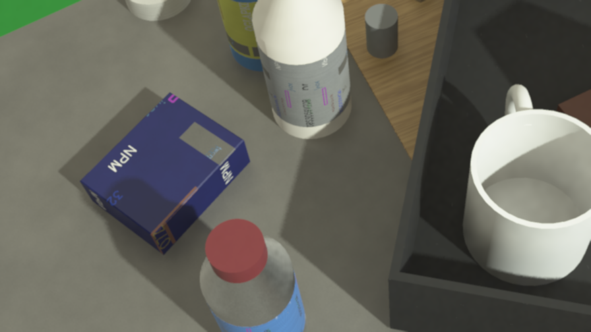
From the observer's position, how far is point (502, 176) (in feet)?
1.807

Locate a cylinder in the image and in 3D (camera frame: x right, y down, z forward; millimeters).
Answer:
(381, 31), at (60, -94, 600)

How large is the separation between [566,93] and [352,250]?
0.186 metres

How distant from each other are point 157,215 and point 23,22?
1.185 m

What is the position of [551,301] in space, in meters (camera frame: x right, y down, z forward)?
(0.131, 0.070, 0.440)

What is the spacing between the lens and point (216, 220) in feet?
1.882

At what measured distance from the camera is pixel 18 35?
2.227ft

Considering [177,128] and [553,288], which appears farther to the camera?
[177,128]

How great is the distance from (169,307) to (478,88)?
259mm

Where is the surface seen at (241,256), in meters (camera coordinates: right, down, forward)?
(-0.027, 0.045, 0.426)

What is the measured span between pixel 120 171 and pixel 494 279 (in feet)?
0.820

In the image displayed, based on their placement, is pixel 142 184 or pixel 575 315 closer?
pixel 575 315

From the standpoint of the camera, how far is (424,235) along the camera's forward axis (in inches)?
21.50

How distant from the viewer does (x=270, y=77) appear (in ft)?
1.820

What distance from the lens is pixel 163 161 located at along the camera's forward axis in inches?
22.33

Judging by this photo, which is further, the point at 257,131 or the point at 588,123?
the point at 257,131

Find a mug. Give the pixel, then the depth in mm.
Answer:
[530,188], 551 mm

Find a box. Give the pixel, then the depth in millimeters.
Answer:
(166, 172), 563 millimeters

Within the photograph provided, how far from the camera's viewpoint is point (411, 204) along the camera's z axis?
0.478 m

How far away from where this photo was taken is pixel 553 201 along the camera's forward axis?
21.43 inches

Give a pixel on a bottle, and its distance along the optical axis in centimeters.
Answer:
[250, 281], 43.5 centimeters
